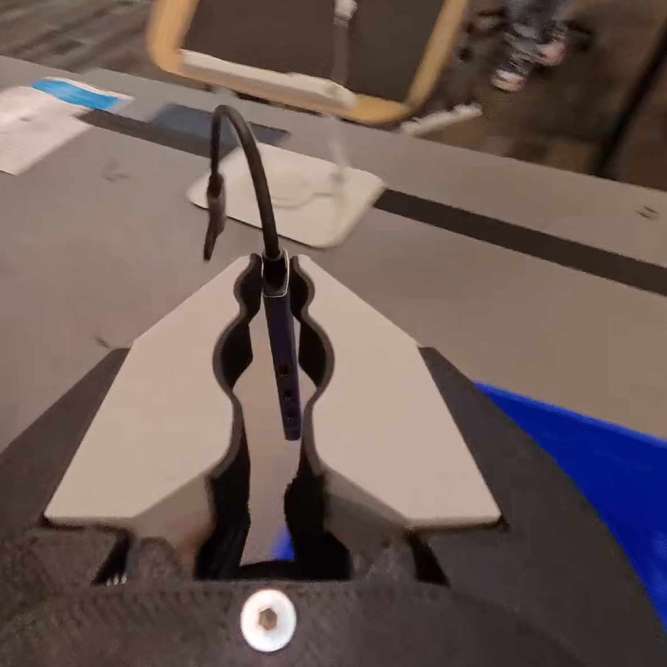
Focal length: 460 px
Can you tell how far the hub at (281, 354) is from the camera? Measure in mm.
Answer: roughly 166 millimetres
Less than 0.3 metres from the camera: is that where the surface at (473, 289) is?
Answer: no
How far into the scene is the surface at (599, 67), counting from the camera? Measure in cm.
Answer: roughly 241.3 centimetres
